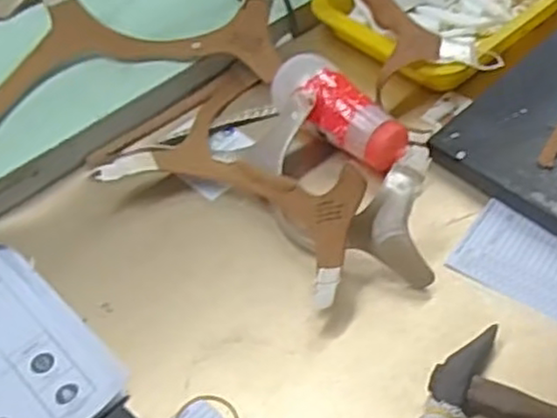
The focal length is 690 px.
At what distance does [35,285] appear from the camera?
0.587 meters

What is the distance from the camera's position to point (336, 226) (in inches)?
20.33

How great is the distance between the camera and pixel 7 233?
24.35 inches

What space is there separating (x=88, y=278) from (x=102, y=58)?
0.232m

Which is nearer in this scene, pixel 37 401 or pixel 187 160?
pixel 37 401

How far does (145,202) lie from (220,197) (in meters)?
0.063

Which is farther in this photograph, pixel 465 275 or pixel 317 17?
pixel 317 17

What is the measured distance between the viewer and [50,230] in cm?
62.0

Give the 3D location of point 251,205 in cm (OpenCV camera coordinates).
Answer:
(-2.1, -0.3, 61.9)

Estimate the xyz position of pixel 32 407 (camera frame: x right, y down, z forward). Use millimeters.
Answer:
(-166, 140, 517)

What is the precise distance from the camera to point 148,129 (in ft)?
2.253

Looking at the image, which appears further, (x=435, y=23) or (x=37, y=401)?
(x=435, y=23)

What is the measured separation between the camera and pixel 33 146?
25.93 inches

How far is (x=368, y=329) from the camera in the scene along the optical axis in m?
0.515

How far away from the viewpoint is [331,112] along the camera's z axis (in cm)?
61.3

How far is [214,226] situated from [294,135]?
105 mm

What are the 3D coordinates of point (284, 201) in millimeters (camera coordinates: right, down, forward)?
(7, -6, 579)

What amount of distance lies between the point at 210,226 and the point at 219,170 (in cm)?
5.1

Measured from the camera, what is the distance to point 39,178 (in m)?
0.646

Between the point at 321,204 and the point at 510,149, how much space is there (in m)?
0.180

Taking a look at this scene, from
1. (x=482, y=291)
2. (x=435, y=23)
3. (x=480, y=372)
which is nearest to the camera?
(x=480, y=372)

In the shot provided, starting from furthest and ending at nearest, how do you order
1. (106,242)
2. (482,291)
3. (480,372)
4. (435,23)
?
(435,23) → (106,242) → (482,291) → (480,372)

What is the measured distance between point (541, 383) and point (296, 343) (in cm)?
18.2
